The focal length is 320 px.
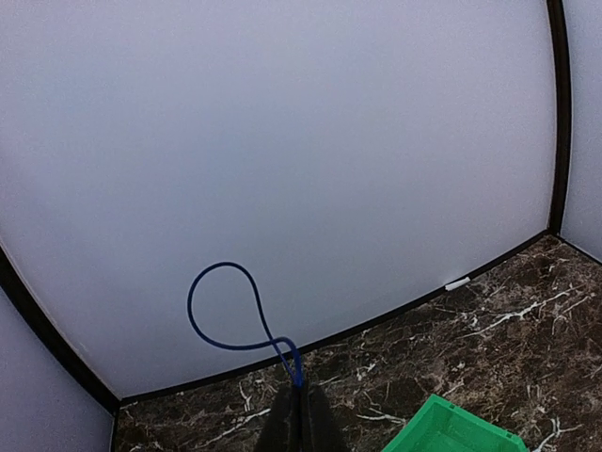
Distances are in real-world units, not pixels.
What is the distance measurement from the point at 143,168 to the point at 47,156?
15.7cm

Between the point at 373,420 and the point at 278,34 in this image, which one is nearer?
the point at 278,34

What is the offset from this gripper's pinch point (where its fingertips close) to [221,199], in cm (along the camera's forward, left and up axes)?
(37.6, 10.8, 9.5)

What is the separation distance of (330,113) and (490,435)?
492 millimetres

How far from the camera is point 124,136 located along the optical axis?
0.39 metres

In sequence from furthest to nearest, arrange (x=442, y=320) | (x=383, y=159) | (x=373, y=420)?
(x=442, y=320)
(x=383, y=159)
(x=373, y=420)

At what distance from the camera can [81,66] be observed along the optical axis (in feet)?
1.10

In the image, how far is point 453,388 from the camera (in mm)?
429

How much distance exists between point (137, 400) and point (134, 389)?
0.098ft

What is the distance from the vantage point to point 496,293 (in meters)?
0.57

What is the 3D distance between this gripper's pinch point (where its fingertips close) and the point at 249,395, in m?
0.51

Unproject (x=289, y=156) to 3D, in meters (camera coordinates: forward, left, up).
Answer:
(0.468, 0.006, 0.103)

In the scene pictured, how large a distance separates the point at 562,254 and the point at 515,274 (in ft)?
0.51

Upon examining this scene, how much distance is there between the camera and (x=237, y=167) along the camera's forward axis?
0.46m

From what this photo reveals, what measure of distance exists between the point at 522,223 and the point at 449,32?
1.636 feet

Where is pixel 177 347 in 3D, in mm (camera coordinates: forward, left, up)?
(560, 221, -230)

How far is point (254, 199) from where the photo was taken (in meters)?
0.48

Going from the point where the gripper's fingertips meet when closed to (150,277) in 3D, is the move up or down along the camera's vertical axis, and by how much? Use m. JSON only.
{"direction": "down", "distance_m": 0.028}

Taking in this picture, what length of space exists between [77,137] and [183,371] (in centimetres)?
47.8

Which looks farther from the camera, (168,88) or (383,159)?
(383,159)

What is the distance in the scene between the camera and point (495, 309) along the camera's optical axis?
53.5 centimetres

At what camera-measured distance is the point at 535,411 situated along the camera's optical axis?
0.33 m

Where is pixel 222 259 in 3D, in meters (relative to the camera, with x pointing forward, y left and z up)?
(0.508, 0.113, -0.051)

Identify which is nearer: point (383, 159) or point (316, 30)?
point (316, 30)

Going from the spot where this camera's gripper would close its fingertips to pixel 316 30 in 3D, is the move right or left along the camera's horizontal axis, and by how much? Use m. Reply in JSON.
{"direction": "right", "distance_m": 0.030}

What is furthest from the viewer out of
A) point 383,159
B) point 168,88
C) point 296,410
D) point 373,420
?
point 383,159

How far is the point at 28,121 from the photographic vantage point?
0.34 meters
